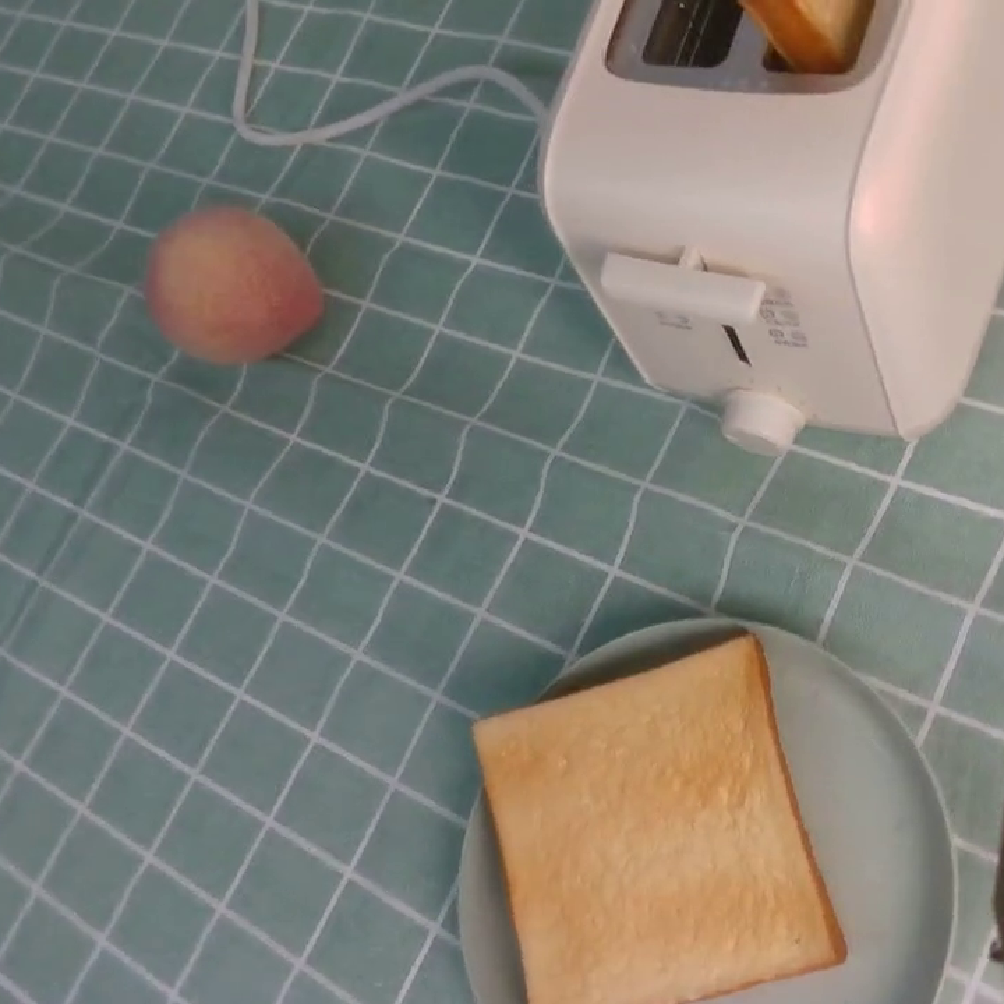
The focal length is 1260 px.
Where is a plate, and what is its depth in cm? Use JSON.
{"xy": [865, 785], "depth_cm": 46.5}
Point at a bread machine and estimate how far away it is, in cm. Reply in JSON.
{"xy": [784, 207], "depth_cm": 37.9}
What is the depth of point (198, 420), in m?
0.675
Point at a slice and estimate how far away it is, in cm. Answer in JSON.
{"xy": [660, 869], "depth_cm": 43.1}
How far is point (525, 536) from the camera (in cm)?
57.0
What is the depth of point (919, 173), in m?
0.380
